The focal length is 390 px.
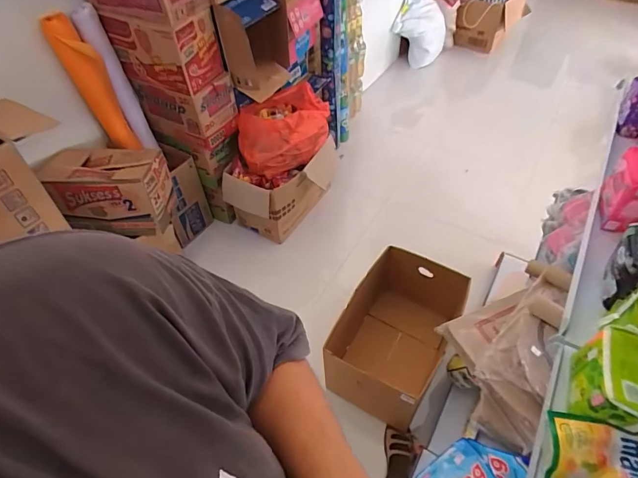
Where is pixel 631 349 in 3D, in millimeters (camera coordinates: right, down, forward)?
(365, 129, 450)

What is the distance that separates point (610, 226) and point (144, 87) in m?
1.675

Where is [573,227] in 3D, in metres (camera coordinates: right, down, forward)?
(0.697, -0.032, 1.054)

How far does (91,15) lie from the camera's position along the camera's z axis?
1455 millimetres

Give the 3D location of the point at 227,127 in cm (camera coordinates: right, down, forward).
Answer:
(-38.3, -47.1, 162.0)

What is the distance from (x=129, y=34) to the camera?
1.451 meters

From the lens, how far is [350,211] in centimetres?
198.3

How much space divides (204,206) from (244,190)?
330mm

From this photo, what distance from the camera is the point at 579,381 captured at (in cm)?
48.1

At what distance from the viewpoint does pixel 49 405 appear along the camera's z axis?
17.5cm

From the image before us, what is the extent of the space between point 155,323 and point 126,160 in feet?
4.705

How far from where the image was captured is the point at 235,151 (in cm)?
169.8

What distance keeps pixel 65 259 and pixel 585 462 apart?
541 mm

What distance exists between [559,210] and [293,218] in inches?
42.17

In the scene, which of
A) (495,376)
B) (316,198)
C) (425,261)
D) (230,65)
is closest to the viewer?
(495,376)

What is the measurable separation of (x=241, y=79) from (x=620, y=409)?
1.646 metres

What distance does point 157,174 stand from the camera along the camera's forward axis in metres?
1.445

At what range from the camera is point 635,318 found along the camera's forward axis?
0.488 metres

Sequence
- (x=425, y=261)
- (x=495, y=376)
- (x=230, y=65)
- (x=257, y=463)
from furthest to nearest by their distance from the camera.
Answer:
1. (x=230, y=65)
2. (x=425, y=261)
3. (x=495, y=376)
4. (x=257, y=463)

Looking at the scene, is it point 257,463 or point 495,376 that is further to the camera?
point 495,376

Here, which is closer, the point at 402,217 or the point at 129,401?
the point at 129,401

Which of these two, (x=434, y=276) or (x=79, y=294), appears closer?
(x=79, y=294)

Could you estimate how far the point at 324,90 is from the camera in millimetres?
2069
